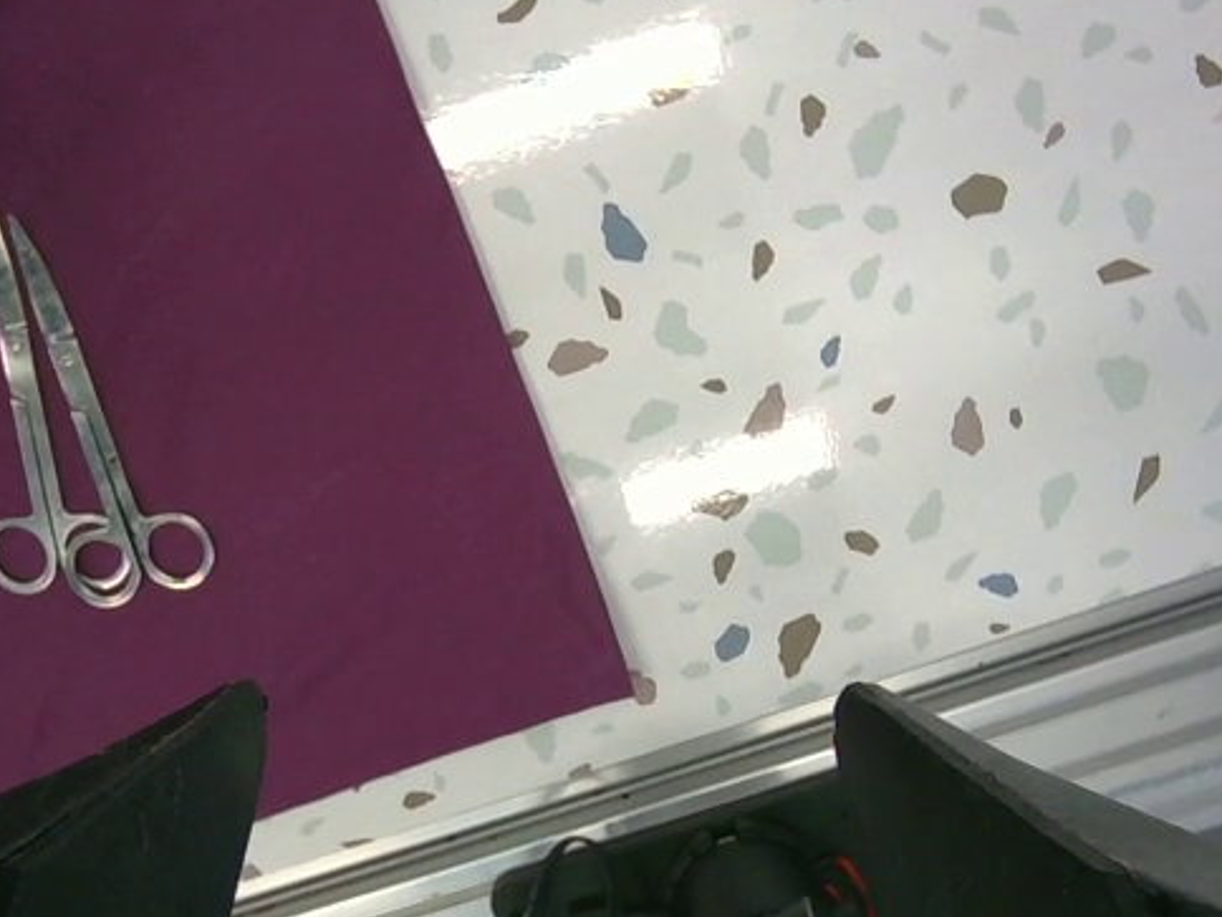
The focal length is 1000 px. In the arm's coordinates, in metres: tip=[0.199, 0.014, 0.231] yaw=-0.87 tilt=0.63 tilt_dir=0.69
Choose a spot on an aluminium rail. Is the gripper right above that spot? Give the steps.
Aluminium rail: pixel (488, 903)
Where the gripper would land: (551, 488)
Error right in the picture ≈ -0.026 m
Error up in the picture ≈ -0.177 m
Picture right, in the arm's axes = (cos(yaw), sin(yaw)) = (cos(-0.87), sin(-0.87)) = (0.645, -0.764)
Picture up, in the arm's axes = (-sin(yaw), cos(yaw)) = (0.764, 0.645)
Move = error right × picture right + error up × picture up = -0.026 × (0.645, -0.764) + (-0.177) × (0.764, 0.645) = (-0.152, -0.094) m
Target = tip + move = (0.199, 0.014) + (-0.152, -0.094) = (0.047, -0.080) m
Distance to move = √((-0.152)² + (-0.094)²) = 0.179 m
Lined up (within 0.02 m)? 0.179 ≥ 0.02, so no
